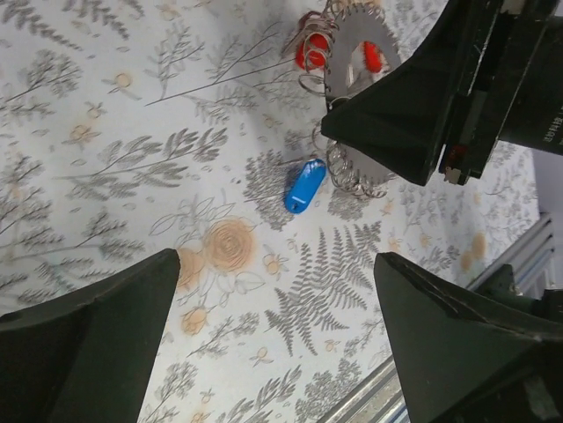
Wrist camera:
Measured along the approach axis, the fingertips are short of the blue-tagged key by 11.1 centimetres.
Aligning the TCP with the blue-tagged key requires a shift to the right.
